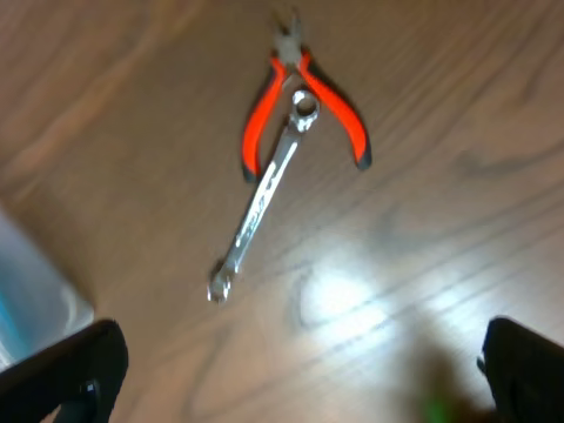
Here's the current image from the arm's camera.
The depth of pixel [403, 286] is 0.28m.
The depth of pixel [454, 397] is 0.30m.
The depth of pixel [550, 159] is 0.24m.
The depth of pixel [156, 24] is 0.25m.
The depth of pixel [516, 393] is 0.08m.
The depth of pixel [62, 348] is 0.08m.
